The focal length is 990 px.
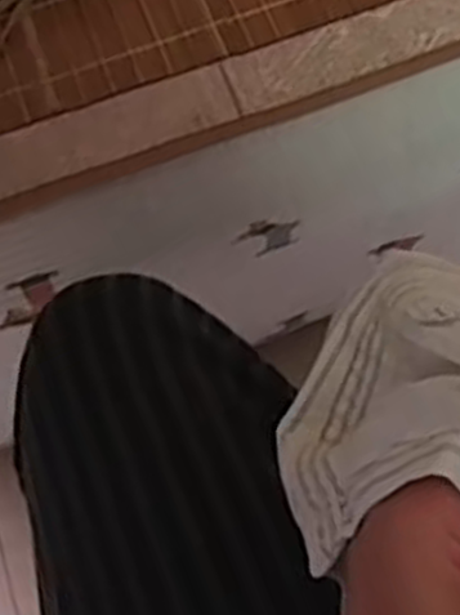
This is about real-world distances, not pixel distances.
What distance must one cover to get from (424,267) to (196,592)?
17.9cm

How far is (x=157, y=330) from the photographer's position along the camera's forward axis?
0.561 m

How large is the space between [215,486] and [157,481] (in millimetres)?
29

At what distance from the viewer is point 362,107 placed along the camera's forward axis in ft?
2.162

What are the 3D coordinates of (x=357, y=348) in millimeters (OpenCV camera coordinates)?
(58, 18, 455)

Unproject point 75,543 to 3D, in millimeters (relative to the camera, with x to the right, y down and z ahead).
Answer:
(-73, 112, 508)

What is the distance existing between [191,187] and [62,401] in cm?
19.6

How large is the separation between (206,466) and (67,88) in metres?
0.287

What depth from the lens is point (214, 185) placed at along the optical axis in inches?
26.98

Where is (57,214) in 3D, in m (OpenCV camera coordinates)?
(-0.114, -0.063, 0.670)

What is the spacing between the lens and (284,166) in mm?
691

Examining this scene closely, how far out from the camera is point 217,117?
650mm

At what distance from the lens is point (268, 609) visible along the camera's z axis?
0.462m

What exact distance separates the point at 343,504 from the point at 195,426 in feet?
0.565

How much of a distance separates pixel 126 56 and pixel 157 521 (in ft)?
1.058

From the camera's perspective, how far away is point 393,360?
43.7cm

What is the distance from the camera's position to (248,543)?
482 mm

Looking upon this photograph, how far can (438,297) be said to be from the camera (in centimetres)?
42.9
